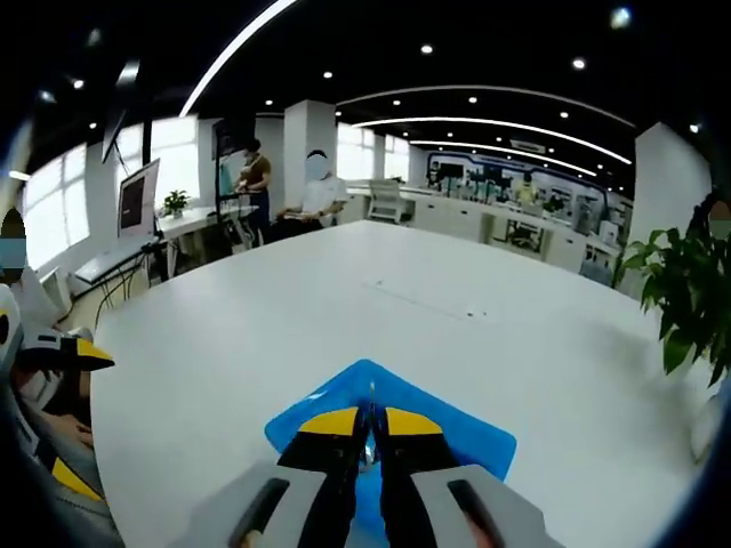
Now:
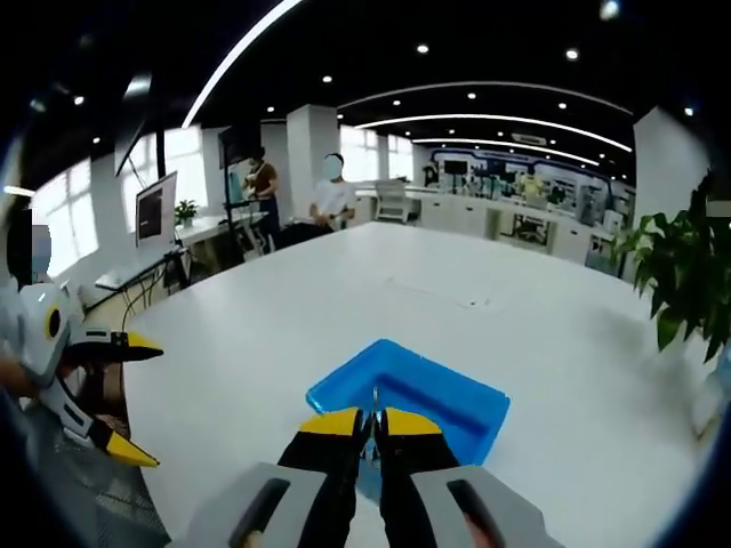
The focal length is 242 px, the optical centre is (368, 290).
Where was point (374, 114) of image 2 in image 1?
[372, 113]
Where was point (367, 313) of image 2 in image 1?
[352, 321]
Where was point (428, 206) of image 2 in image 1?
[422, 207]
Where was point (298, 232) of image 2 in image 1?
[287, 227]
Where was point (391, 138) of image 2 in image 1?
[388, 138]
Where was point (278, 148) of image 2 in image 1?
[273, 142]
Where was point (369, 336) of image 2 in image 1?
[353, 347]
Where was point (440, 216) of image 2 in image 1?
[433, 218]
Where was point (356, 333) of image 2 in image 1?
[340, 344]
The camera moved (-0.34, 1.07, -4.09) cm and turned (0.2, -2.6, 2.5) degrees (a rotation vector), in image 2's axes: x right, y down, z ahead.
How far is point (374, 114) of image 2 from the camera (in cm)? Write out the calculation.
In image 1: (372, 113)
Lens distortion: too large to triangulate
Estimated depth ≈ 380.7 cm
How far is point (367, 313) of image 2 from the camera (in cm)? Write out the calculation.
In image 1: (352, 321)
Lens distortion: small
Corrected for the turn = (352, 321) rotated by (-0.2, 2.6, -2.5) degrees = (364, 322)
Disparity in y = 322 - 313 = 9 px, too small to triangulate
Estimated depth ≈ 43.7 cm
